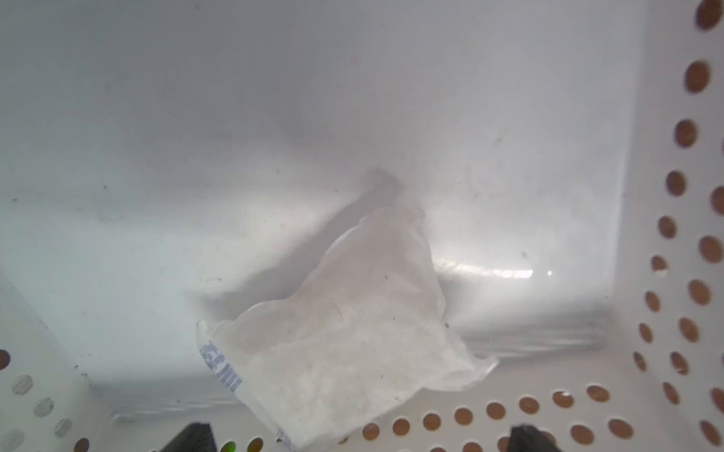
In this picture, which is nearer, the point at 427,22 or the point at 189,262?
the point at 427,22

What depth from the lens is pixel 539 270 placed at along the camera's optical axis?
5.80 inches

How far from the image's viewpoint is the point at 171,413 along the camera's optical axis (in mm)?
172

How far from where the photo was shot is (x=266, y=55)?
11.5 cm

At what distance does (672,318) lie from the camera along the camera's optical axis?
11.9 centimetres

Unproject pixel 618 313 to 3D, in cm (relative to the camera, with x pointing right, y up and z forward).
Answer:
(11.3, -3.6, 14.7)

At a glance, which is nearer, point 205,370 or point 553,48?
point 553,48

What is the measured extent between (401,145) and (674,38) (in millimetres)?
86

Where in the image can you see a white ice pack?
(338, 330)

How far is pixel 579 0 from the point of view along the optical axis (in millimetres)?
108

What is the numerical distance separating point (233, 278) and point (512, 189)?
0.403ft

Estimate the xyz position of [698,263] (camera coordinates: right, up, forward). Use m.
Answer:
(0.106, -0.011, 0.106)

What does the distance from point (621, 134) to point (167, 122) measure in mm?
165

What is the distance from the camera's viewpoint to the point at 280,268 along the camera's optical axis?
0.484 feet

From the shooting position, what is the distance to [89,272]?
0.488 ft

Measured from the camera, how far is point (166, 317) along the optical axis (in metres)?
0.158
